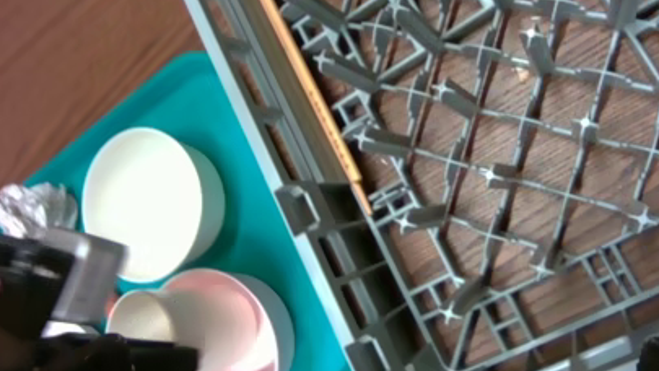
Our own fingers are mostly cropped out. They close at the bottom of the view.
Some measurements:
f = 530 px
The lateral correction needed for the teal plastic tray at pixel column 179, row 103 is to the left.
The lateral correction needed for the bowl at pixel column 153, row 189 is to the left.
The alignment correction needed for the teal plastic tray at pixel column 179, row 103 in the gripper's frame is 18 cm left and 6 cm down.
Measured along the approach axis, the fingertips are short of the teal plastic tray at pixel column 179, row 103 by 36 cm.
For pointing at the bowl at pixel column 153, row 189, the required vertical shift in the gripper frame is down.
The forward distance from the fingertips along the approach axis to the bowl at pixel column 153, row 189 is 30 cm.
